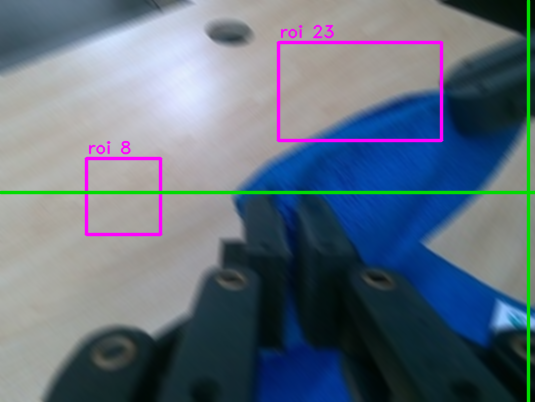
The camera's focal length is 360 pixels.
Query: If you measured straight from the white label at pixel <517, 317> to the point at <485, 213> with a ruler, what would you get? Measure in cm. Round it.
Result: About 8 cm.
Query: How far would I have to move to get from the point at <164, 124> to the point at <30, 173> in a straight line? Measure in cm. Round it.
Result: About 11 cm.
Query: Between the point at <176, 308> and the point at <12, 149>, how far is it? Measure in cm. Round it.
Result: About 19 cm.
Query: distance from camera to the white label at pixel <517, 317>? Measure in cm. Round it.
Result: About 21 cm.
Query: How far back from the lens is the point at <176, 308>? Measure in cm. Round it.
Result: About 21 cm.
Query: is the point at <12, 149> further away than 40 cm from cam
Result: No.
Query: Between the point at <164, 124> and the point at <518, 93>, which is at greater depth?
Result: The point at <164, 124>.
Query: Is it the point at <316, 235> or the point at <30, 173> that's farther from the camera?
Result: The point at <30, 173>.
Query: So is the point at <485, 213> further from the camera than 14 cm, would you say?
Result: Yes.
